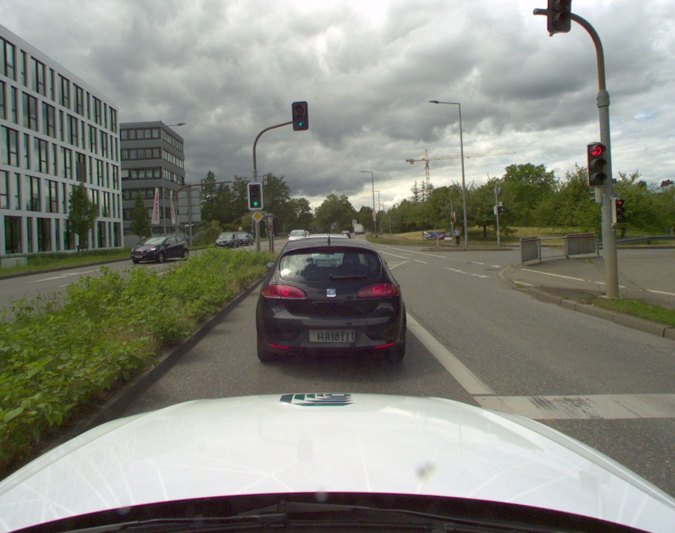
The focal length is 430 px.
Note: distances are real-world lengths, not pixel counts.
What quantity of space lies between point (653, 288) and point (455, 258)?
12.0m

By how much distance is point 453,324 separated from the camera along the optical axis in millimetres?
7293

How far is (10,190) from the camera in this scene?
32.4m

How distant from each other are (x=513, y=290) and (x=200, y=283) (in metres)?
7.41

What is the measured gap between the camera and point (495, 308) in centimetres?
867

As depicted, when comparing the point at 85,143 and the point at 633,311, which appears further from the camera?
the point at 85,143

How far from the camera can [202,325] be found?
6308 mm

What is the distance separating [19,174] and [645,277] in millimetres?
41205

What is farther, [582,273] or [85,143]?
[85,143]

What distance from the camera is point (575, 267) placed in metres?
16.1

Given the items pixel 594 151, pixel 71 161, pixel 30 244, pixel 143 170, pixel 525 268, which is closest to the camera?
pixel 594 151

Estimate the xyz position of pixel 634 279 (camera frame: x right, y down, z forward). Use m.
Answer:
(8.18, 0.31, 12.74)

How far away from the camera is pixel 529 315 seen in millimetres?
8007

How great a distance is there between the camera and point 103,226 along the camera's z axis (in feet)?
159

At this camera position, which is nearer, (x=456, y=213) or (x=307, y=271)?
(x=307, y=271)

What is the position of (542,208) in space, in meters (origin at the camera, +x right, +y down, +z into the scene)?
(23.20, -6.66, 51.12)

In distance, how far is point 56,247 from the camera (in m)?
39.3

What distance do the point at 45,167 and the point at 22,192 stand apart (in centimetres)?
464

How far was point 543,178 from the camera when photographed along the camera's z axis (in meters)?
64.1

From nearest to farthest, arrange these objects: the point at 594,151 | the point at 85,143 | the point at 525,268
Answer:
1. the point at 594,151
2. the point at 525,268
3. the point at 85,143

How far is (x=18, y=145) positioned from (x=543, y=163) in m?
63.2

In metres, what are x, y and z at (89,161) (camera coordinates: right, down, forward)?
(-27.39, -11.46, 45.29)

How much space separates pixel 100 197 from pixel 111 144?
7.74m
